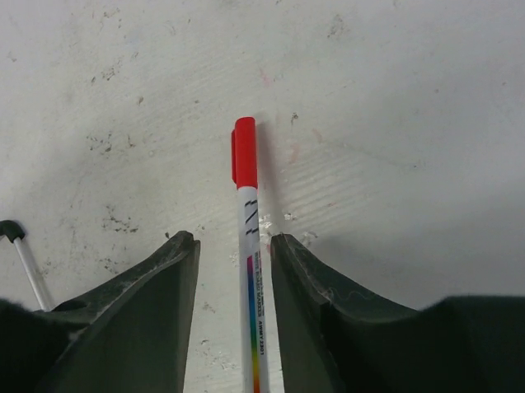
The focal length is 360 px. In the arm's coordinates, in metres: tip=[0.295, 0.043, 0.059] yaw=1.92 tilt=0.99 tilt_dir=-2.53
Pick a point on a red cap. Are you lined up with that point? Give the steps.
Red cap: pixel (245, 178)
Spot straight below the gripper: (255, 236)
Offset right in the picture ≈ -0.007 m
Offset up in the picture ≈ 0.028 m
Picture right, in the arm's axes = (cos(yaw), sin(yaw)) = (cos(1.92), sin(1.92)) = (-0.342, 0.940)
Picture up, in the arm's axes = (-sin(yaw), cos(yaw)) = (-0.940, -0.342)
Move = offset right × picture right + offset up × picture up = -0.007 × (-0.342, 0.940) + 0.028 × (-0.940, -0.342) = (-0.024, -0.016) m
Target = tip + move = (0.295, 0.043) + (-0.024, -0.016) = (0.271, 0.027) m
Length of the move = √((-0.024)² + (-0.016)²) = 0.029 m
Lined up (within 0.02 m)? 0.029 ≥ 0.02, so no
